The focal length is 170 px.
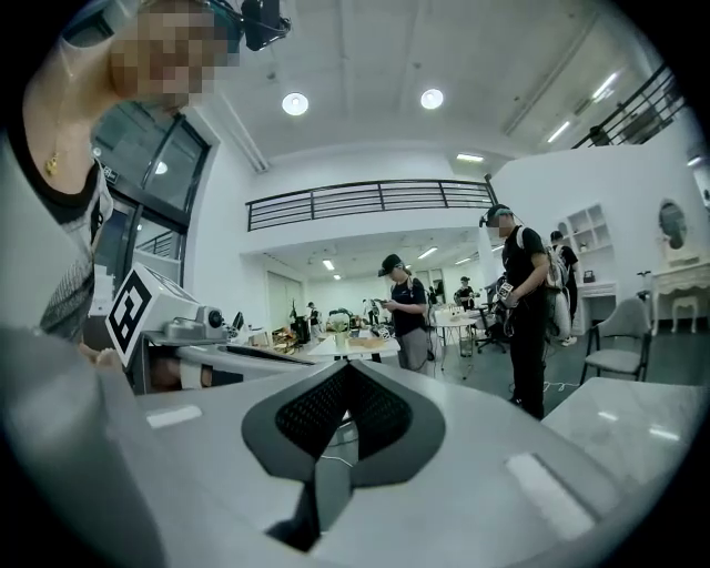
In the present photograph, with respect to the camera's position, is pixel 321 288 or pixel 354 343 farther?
pixel 321 288

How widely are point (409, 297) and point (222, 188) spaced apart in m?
3.81

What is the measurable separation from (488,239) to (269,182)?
525.4 centimetres

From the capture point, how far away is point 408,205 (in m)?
3.35

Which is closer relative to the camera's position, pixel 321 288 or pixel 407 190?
pixel 407 190

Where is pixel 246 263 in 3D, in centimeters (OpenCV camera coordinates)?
(-242.5, -36.2, 350.5)

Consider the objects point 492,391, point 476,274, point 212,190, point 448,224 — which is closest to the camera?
point 492,391

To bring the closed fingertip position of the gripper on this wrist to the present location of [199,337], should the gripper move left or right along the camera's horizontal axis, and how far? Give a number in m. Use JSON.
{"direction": "left", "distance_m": 0.139}

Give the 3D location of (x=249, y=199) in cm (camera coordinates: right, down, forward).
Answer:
(-251.1, -195.8, 350.4)

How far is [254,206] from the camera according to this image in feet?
11.34

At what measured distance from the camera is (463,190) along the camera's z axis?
336.4 centimetres

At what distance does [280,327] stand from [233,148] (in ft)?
16.69

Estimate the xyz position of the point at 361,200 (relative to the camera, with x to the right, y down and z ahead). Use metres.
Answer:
(0.198, -1.694, 3.401)

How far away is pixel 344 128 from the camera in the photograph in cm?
310.8

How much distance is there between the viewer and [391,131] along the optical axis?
3.26 m

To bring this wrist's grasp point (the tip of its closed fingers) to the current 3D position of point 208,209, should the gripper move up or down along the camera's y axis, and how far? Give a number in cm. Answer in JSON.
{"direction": "up", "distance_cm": 129.2}

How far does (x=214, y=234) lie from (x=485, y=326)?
475.1 cm

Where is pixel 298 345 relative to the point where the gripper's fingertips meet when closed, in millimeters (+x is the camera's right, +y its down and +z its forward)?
(-1811, 2235, 5304)

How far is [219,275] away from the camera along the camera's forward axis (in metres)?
2.63

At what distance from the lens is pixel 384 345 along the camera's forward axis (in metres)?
1.20

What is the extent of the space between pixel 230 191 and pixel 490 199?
606.7 cm

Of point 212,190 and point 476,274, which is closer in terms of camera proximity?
point 212,190

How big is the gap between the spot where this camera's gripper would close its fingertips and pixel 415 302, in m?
1.39

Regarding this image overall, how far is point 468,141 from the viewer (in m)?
3.38

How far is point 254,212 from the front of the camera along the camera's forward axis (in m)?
3.45

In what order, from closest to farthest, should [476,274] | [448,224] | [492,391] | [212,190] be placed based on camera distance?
[492,391] < [212,190] < [448,224] < [476,274]

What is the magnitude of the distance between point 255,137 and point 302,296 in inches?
205.80
